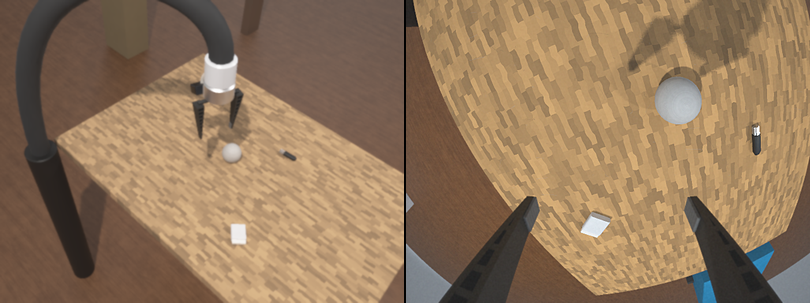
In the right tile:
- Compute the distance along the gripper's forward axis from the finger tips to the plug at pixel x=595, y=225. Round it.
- approx. 17 cm
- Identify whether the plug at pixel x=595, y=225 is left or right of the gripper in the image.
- left
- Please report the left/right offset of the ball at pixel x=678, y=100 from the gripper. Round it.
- 7 cm to the right
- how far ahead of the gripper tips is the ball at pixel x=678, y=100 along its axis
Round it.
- approx. 12 cm
